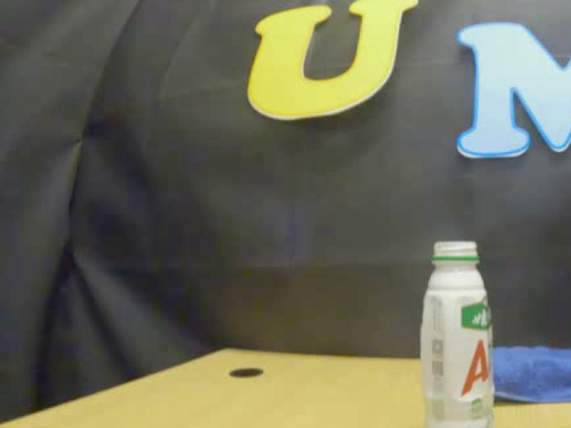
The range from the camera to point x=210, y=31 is 942 millimetres.
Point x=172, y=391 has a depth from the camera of 602 millimetres.
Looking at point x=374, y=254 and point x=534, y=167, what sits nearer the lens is point x=534, y=167.
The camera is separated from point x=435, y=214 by 676 millimetres.
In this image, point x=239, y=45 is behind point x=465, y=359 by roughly 588 millimetres.
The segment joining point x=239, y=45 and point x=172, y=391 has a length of 760 millimetres.
